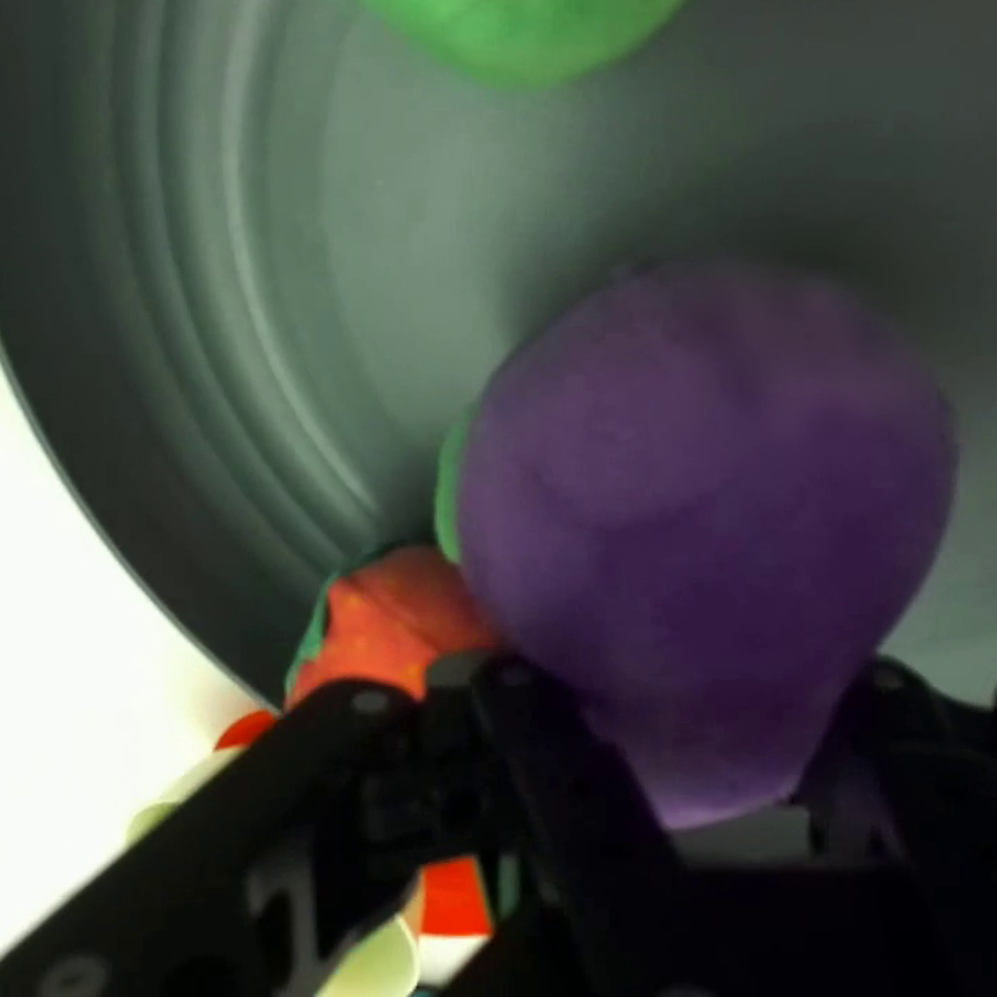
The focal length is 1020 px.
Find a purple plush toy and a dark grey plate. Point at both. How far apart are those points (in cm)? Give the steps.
Purple plush toy: pixel (705, 457), depth: about 11.7 cm
Dark grey plate: pixel (402, 276), depth: about 18.3 cm
Gap across the image: about 5.1 cm
Depth gap = 18.3 - 11.7 = 6.6 cm
Distance = sqrt(gap across the image^2 + depth gap^2) = sqrt(5.1^2 + 6.6^2) = 8.3 cm
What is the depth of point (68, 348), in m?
0.19
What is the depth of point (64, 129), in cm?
16.8
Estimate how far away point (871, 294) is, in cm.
16.3
